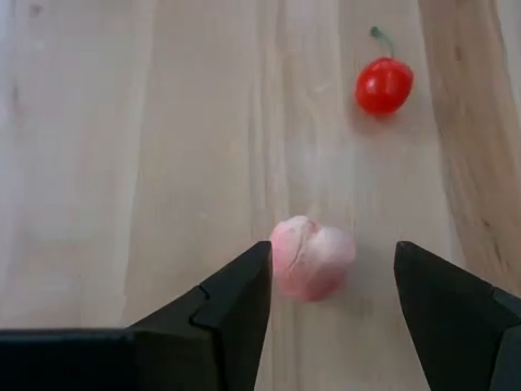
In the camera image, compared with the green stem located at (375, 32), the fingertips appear lower.
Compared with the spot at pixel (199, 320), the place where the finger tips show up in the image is higher.
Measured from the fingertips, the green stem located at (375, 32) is 13.0 cm away.
